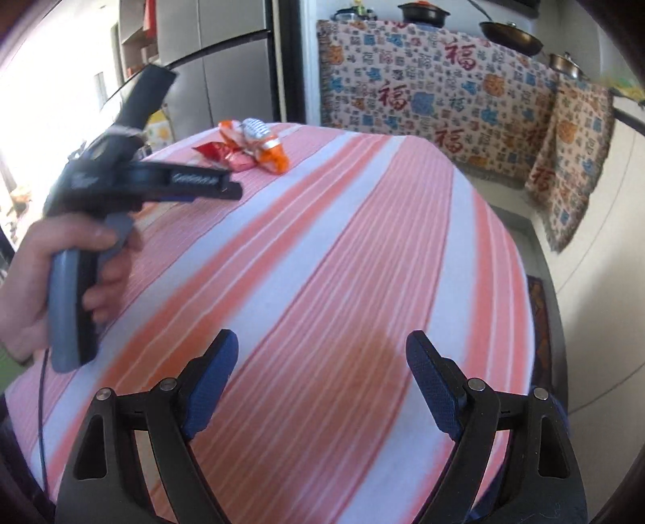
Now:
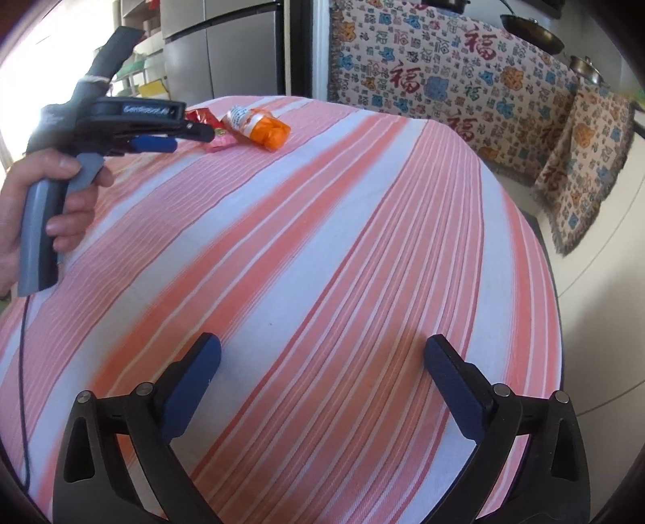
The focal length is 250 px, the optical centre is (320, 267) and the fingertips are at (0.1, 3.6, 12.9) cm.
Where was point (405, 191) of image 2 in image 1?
[379, 200]
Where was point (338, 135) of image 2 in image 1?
[325, 156]
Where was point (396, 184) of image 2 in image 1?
[372, 195]
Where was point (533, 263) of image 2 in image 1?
[499, 257]
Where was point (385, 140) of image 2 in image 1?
[367, 158]
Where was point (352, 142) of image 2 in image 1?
[337, 162]
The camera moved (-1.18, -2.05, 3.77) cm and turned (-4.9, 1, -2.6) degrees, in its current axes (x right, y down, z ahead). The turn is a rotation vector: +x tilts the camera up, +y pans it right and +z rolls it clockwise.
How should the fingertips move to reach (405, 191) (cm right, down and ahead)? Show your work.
Same point in image 1: (379, 200)
Lens distortion: too large to triangulate
Depth ≈ 18.8 cm
Right of the camera ≈ 6.9 cm
Down from the camera ≈ -6.2 cm
From the fingertips = (right, down, depth) - fingertips = (6.9, -6.2, 18.8) - (0.1, 3.6, 12.9) = (6.8, -9.8, 5.9) cm
Between the fingers? no
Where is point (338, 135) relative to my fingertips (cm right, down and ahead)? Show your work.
Same point in image 1: (325, 156)
Lens distortion: too large to triangulate
Depth ≈ 25.8 cm
Right of the camera ≈ 2.1 cm
Down from the camera ≈ -15.2 cm
From the fingertips = (right, down, depth) - fingertips = (2.1, -15.2, 25.8) - (0.1, 3.6, 12.9) = (2.0, -18.8, 12.9) cm
Between the fingers? no
